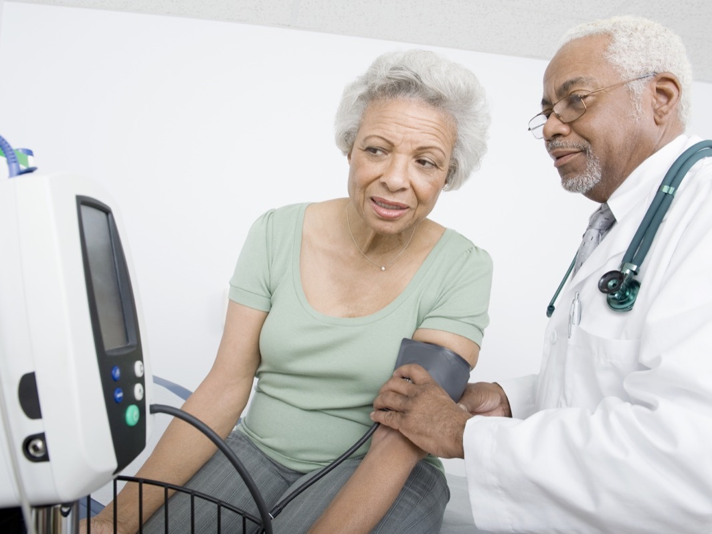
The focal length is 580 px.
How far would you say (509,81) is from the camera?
114 inches

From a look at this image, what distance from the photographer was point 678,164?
1060 mm

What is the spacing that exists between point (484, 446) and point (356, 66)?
222 centimetres

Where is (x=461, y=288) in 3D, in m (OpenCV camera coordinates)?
(0.23, 0.05, 1.25)

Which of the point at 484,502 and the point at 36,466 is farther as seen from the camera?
the point at 484,502

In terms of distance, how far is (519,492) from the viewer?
35.8 inches

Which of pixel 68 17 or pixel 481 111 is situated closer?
pixel 481 111

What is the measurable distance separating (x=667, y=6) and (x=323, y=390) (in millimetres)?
2137

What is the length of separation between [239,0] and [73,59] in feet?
2.64

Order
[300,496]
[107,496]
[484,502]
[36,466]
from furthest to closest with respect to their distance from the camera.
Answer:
[107,496] > [300,496] > [484,502] > [36,466]

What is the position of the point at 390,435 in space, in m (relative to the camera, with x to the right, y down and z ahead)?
(0.06, 0.32, 1.10)

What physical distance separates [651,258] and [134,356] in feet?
2.77

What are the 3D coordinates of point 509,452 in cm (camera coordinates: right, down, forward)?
(24, 29, 91)

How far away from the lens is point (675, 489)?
78 centimetres

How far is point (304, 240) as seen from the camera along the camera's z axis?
139cm

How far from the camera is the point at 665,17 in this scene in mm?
2414

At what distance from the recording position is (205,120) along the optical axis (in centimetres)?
266

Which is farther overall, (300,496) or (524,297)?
(524,297)

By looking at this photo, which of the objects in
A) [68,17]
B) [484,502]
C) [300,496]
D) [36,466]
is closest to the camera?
[36,466]

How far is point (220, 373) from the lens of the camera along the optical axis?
1.27m

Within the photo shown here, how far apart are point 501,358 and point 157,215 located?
1.72 m

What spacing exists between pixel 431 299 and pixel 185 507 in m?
0.64

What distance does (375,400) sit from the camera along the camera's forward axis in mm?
1150
